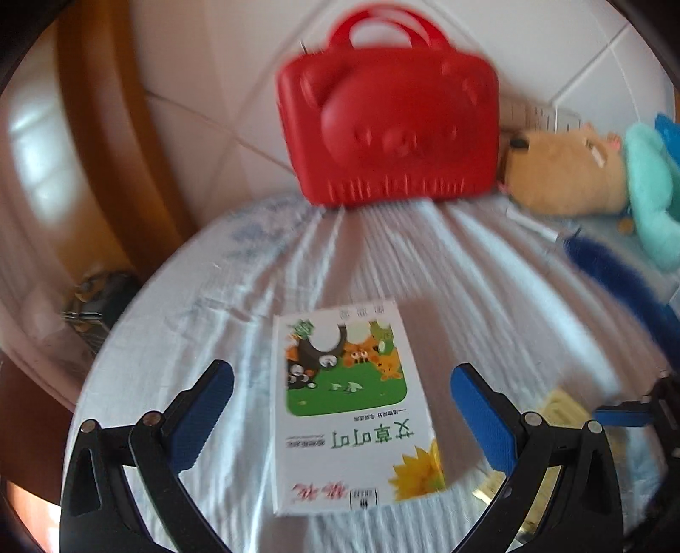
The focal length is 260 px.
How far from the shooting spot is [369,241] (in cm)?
30.2

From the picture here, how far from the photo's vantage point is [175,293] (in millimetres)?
295

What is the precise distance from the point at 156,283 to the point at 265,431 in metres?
0.296

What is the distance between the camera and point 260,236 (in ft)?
1.153

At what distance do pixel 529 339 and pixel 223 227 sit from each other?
0.444 meters

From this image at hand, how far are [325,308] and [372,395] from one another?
0.322ft

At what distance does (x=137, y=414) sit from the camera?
17.7 centimetres

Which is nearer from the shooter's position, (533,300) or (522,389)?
(522,389)

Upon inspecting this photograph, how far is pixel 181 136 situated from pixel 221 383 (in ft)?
1.692

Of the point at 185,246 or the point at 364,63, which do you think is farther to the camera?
the point at 185,246

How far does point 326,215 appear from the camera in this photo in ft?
1.174

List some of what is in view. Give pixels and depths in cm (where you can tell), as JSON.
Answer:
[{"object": "white box", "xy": [353, 409], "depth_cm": 15.8}, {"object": "red case", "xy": [389, 123], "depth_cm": 25.5}, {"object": "plush toy", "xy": [565, 170]}]

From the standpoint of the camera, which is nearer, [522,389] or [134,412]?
[522,389]

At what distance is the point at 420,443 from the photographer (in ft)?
0.441

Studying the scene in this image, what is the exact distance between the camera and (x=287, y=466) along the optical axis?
0.443ft

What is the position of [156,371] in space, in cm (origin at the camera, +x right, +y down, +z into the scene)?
(-18.7, 8.5, 21.2)

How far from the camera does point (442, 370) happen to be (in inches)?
7.08

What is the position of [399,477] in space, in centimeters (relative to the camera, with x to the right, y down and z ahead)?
(3.5, 11.0, 12.2)
